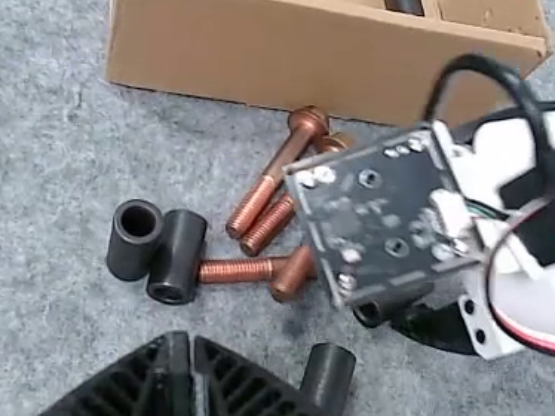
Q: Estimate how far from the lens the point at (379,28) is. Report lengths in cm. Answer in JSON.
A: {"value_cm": 26.3}
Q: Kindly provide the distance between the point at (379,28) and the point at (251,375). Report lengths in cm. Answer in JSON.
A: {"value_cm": 18.0}
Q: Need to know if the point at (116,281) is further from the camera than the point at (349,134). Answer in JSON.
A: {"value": false}
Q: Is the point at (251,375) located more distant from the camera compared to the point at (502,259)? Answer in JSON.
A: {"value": false}
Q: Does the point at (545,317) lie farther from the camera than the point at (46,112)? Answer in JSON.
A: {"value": false}
